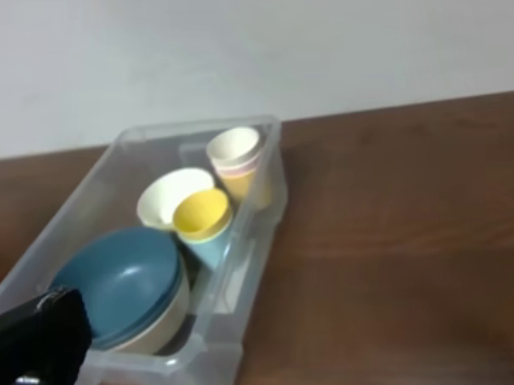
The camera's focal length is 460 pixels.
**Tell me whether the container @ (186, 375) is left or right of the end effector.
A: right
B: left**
B

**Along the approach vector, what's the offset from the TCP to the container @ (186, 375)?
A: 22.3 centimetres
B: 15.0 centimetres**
A

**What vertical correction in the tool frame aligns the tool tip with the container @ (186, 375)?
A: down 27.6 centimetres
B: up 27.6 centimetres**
A

